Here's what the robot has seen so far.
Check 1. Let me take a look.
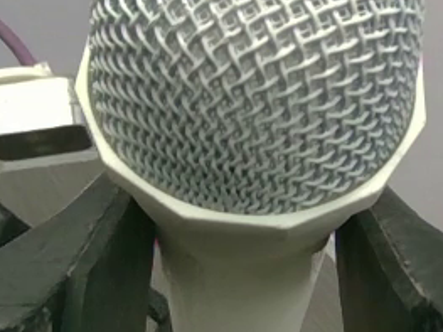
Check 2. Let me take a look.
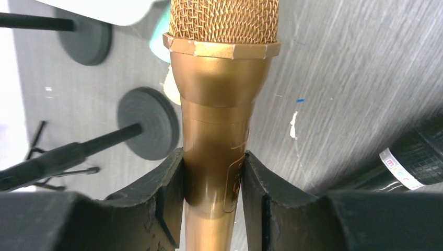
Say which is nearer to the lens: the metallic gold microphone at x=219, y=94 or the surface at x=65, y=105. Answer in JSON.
{"value": "metallic gold microphone at x=219, y=94"}
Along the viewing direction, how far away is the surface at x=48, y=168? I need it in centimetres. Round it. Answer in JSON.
{"value_cm": 21}
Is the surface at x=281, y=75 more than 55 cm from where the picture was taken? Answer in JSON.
{"value": false}
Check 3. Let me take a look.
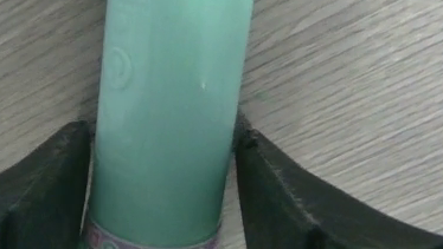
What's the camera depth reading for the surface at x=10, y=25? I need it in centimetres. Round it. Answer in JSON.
{"value_cm": 14}
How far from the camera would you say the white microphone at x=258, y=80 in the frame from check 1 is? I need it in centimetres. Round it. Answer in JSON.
{"value_cm": 8}
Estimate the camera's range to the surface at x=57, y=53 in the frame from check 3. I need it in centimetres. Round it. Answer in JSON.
{"value_cm": 14}
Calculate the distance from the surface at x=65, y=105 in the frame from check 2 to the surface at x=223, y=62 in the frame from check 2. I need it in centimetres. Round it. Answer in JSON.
{"value_cm": 45}
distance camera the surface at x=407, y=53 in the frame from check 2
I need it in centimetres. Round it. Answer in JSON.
{"value_cm": 18}
